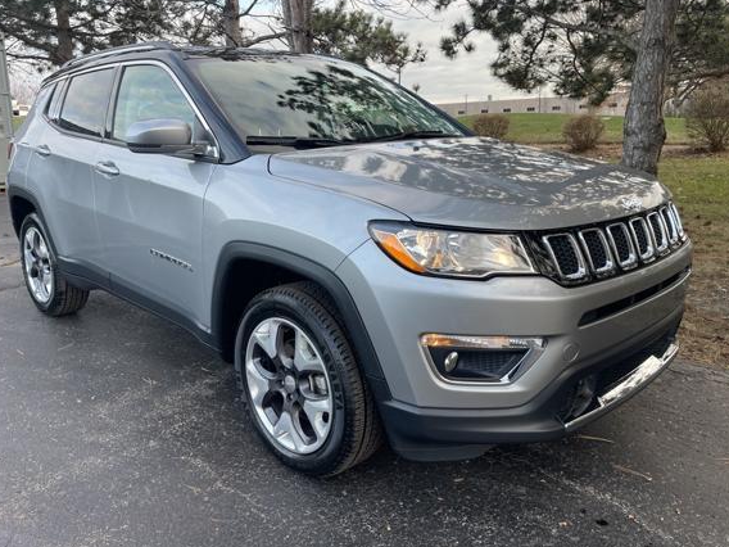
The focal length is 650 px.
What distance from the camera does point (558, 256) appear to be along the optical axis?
2279 mm

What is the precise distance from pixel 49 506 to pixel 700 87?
632 inches

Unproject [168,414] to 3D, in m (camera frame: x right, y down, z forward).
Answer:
(-1.03, 0.74, 3.42)

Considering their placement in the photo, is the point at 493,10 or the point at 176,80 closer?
the point at 176,80

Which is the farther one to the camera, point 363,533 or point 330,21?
point 330,21

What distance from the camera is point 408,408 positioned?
228 cm

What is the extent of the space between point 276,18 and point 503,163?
26.2 feet

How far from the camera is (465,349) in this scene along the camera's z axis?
7.24 feet

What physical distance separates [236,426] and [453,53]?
24.1ft

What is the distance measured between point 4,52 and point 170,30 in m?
3.17

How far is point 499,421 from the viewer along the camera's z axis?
2238 mm

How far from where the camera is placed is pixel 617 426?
3.24 metres

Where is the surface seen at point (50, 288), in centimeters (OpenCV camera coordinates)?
(-233, 11, 482)

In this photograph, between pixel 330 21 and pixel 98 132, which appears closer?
pixel 98 132

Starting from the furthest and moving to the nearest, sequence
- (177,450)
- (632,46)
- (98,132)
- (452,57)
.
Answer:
(452,57) > (632,46) > (98,132) > (177,450)

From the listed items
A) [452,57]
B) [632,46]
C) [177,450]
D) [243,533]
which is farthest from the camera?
[452,57]

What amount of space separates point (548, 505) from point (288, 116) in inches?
85.1

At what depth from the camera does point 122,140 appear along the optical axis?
370 cm

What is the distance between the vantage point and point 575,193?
2559 millimetres

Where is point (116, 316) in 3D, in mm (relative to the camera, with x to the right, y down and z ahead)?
(-1920, 332, 5028)

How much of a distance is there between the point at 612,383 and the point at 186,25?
11.6m

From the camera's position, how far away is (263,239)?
8.78ft

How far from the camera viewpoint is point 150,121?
3.00m
